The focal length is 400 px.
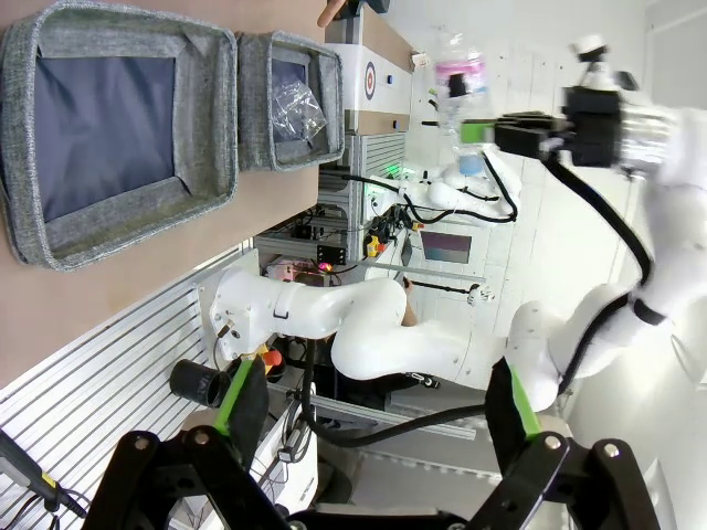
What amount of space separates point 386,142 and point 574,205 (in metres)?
1.84

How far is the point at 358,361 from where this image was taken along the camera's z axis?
27.81 inches

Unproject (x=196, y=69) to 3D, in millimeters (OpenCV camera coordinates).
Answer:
(-205, -254, 434)

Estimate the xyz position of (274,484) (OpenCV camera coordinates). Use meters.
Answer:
(-0.238, 0.606, 1.015)

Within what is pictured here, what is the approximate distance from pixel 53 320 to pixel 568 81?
3426mm

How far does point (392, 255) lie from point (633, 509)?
2.35 metres

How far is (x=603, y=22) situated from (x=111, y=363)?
367.7cm

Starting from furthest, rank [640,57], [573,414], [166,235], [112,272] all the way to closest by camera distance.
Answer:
[573,414]
[640,57]
[166,235]
[112,272]

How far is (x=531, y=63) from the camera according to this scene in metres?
2.70

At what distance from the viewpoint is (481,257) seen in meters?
3.39

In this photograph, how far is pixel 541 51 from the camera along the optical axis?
263.9cm

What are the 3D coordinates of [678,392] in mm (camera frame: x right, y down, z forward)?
(1806, 686, 1670)

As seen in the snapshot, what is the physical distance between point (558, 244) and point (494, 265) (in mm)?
596

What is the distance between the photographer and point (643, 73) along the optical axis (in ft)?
7.79

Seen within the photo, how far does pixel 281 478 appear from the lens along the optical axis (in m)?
1.06

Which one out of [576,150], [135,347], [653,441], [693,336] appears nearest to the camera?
[576,150]

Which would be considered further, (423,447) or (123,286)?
(423,447)

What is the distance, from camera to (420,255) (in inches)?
119.03

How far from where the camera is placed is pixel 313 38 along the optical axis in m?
0.76

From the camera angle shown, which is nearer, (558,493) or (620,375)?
(558,493)

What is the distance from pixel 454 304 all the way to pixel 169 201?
10.946ft

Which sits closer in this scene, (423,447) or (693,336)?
(693,336)

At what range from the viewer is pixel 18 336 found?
0.28 meters
